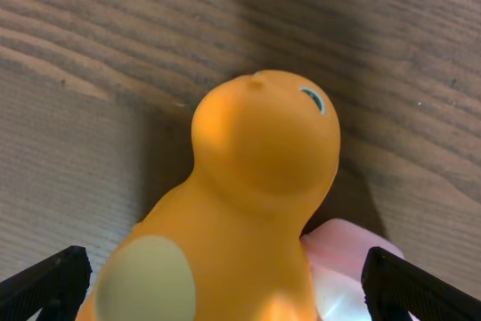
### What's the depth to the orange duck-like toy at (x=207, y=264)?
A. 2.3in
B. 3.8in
B.

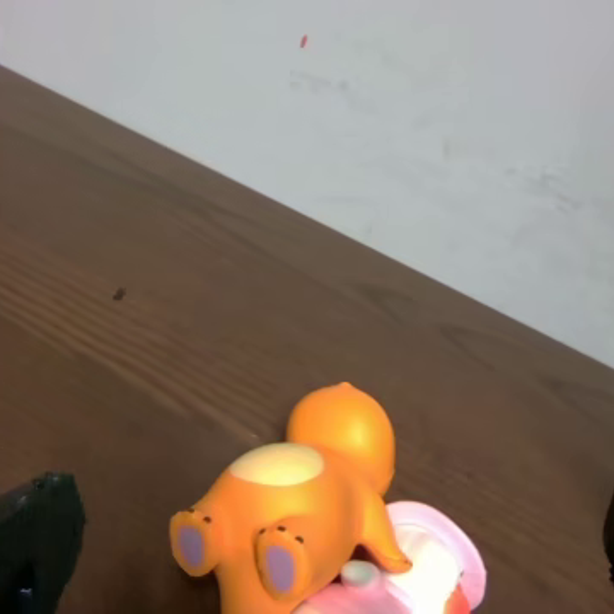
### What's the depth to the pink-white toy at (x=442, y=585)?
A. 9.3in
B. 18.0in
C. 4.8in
A.

